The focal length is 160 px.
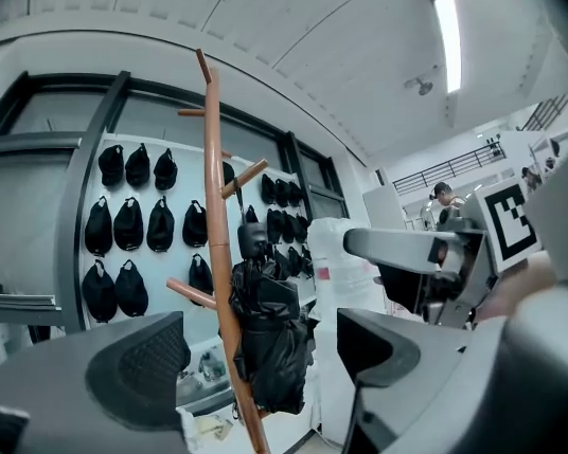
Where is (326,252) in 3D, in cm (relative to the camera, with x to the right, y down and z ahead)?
(19.1, 11.2, 69.8)

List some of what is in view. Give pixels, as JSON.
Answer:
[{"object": "ceiling strip light", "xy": [448, 26]}]

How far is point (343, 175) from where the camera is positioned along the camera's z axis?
2.24 meters

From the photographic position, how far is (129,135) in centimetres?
61.7

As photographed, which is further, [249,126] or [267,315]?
[249,126]

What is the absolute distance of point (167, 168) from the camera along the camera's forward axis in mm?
703

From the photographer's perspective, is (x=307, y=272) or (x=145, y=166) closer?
(x=145, y=166)

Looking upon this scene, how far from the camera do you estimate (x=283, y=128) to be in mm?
1638

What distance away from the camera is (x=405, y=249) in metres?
0.11

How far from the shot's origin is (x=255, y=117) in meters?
1.41

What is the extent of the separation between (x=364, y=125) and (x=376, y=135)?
1.485 feet

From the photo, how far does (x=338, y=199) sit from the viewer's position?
2098mm

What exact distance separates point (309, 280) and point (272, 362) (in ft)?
4.03

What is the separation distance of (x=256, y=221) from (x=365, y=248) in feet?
3.04

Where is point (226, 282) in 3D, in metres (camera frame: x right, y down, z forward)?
(-0.078, 0.076, 0.202)

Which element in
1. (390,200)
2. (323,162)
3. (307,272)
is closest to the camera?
(307,272)

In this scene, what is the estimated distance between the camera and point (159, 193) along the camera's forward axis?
2.301ft

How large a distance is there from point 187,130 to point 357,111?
210.3 cm
